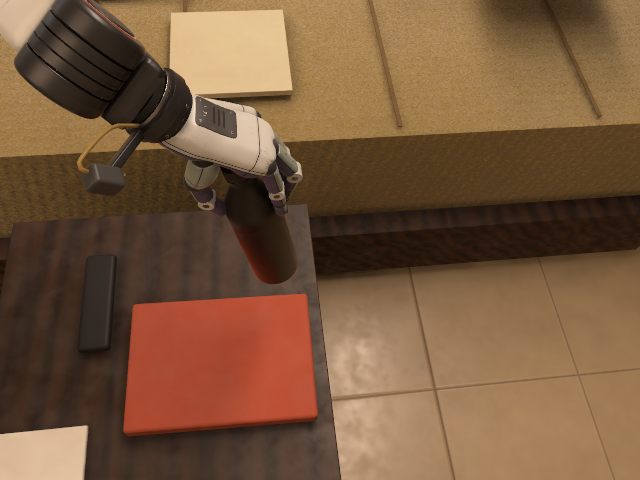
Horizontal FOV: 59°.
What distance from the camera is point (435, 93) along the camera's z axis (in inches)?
49.49

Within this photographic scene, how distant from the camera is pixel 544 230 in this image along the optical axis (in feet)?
4.954

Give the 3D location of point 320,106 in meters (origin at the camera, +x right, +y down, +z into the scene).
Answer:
(0.001, -0.289, 1.219)

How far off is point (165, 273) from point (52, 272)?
0.614 feet

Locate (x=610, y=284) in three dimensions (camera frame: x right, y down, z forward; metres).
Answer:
(0.865, 0.133, 1.679)

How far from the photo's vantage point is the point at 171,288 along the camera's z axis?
0.944 metres

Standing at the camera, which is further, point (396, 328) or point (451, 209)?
point (396, 328)

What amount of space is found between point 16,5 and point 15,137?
80.4 centimetres

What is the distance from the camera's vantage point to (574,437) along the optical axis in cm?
145.0

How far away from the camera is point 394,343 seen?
1550 millimetres

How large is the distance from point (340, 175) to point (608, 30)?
77.2cm

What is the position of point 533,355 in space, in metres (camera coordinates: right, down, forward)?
(0.589, 0.319, 1.555)

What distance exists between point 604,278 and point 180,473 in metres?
1.391

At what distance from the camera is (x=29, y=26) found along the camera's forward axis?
1.390 feet

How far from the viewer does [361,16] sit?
4.500ft

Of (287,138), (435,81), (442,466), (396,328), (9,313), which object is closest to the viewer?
(9,313)

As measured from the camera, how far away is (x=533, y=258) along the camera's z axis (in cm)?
170.9

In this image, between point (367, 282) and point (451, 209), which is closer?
point (451, 209)

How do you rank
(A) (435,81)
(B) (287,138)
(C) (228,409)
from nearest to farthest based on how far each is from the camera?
(C) (228,409) < (B) (287,138) < (A) (435,81)

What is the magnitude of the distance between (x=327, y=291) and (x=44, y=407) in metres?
0.896

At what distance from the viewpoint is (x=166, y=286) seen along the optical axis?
946mm

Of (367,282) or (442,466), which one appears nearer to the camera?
(442,466)

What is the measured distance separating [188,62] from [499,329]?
1.079 m
